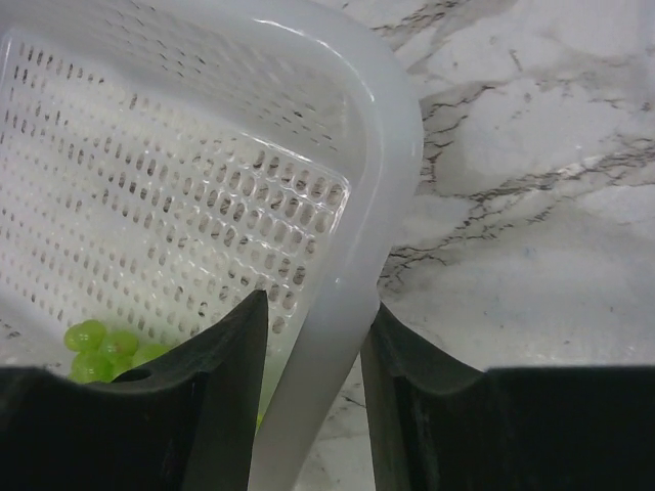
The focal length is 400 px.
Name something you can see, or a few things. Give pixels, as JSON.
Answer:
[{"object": "white mesh basket", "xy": [384, 153]}]

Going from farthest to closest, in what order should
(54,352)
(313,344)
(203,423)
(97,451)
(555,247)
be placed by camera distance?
(54,352) > (555,247) > (313,344) > (203,423) > (97,451)

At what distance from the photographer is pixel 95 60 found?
0.830 feet

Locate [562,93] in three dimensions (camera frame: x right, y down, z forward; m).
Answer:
(0.102, -0.068, 0.175)

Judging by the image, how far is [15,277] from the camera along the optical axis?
0.973 feet

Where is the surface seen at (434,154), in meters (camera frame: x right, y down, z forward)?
(0.051, -0.045, 0.195)

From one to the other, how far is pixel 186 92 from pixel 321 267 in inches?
5.04

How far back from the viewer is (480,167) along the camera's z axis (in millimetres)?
189

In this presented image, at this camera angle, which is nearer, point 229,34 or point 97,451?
point 97,451

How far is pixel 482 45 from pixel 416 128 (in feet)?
0.344

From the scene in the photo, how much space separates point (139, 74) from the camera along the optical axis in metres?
0.240

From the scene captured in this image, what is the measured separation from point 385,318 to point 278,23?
0.090 meters

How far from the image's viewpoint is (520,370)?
0.034m

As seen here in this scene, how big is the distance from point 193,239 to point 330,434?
138 millimetres

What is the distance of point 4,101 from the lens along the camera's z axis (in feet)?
0.929

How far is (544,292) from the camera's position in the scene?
0.605 ft

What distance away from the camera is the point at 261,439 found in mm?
125

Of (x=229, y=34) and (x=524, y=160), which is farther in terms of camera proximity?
(x=524, y=160)
